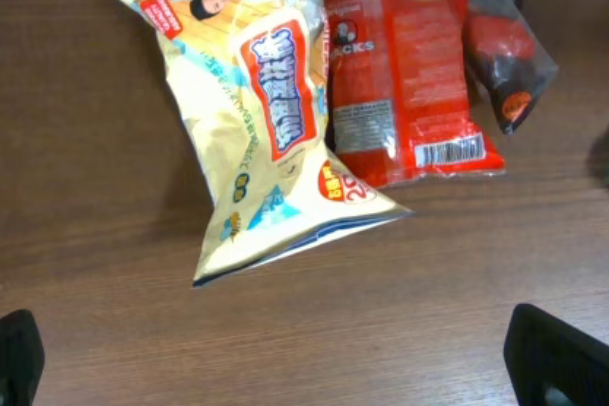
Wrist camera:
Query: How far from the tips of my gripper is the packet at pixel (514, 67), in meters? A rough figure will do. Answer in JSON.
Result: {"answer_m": 0.30}
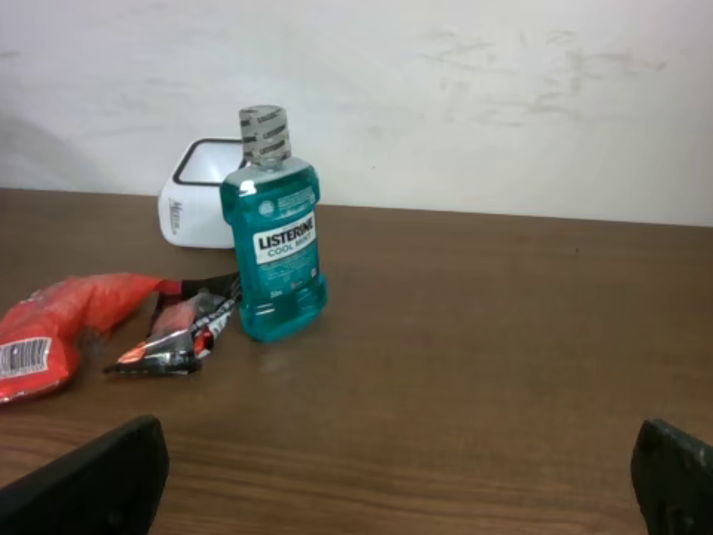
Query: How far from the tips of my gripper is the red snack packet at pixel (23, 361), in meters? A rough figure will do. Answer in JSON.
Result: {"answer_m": 0.30}
